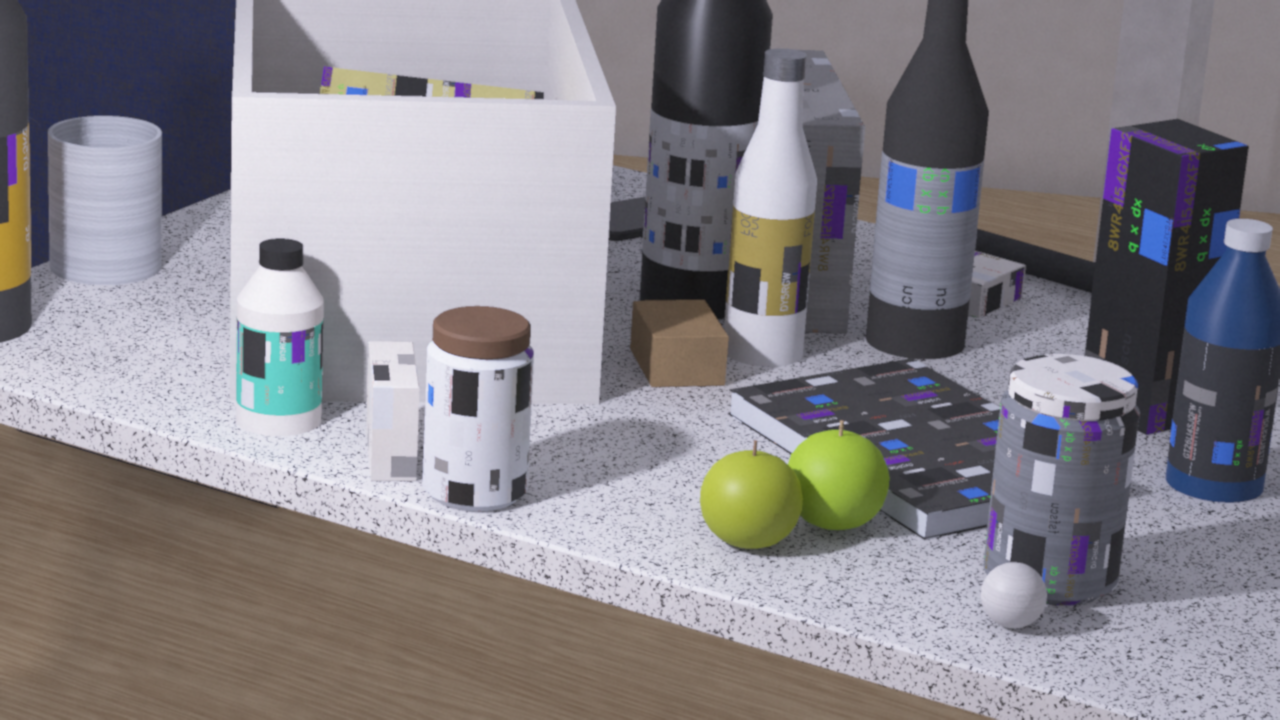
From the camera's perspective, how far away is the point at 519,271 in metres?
2.080

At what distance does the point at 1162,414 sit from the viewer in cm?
212.9

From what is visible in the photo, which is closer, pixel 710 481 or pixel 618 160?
pixel 710 481

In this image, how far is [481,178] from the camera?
205.2cm

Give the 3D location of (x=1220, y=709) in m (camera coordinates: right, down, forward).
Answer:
(0.337, 0.203, 1.733)

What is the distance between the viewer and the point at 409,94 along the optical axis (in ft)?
7.465

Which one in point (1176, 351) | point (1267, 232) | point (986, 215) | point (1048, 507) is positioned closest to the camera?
point (1048, 507)

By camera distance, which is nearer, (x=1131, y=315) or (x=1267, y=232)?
(x=1267, y=232)

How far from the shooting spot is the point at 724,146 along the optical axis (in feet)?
7.385

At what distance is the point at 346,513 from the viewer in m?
1.968

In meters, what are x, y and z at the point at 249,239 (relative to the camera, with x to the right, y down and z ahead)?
(-0.268, -0.083, 2.049)

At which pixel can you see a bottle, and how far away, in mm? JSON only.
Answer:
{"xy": [1228, 374], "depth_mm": 1989}

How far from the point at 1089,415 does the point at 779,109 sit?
1.465 ft

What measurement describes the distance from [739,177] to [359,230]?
0.974 ft

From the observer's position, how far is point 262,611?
3.408m

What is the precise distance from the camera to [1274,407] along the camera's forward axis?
6.616 feet

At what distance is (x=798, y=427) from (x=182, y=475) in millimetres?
422

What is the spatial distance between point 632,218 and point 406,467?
0.579 m
